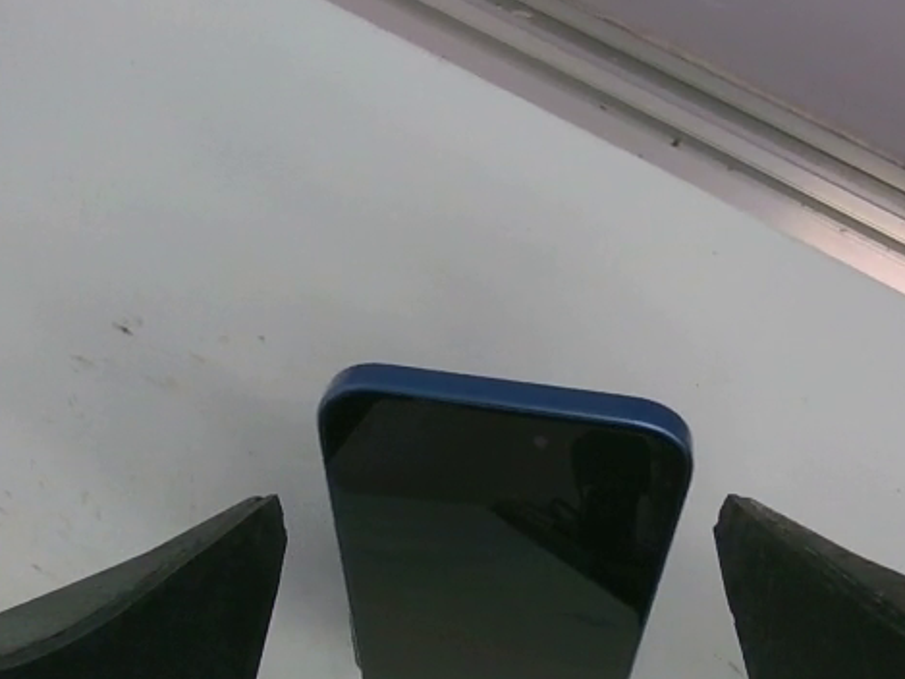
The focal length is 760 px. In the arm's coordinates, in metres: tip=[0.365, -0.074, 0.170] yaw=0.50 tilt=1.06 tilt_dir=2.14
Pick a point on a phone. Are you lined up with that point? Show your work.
Phone: at (506, 510)
Spot straight below the gripper: (498, 519)
Error right in the picture ~ 0.001 m
Error up in the picture ~ 0.002 m
Picture right, in the arm's axes = (cos(yaw), sin(yaw)) = (cos(0.50), sin(0.50)) = (0.878, 0.479)
Picture up, in the arm's axes = (-sin(yaw), cos(yaw)) = (-0.479, 0.878)
Move = error right * picture right + error up * picture up = 0.001 * (0.878, 0.479) + 0.002 * (-0.479, 0.878) = (0.000, 0.002) m
New position = tip + move = (0.365, -0.074) + (0.000, 0.002) = (0.365, -0.072) m
Distance to move = sqrt(0.000**2 + 0.002**2) = 0.002 m
Lined up (within 0.02 m)? 0.002 < 0.02, so yes
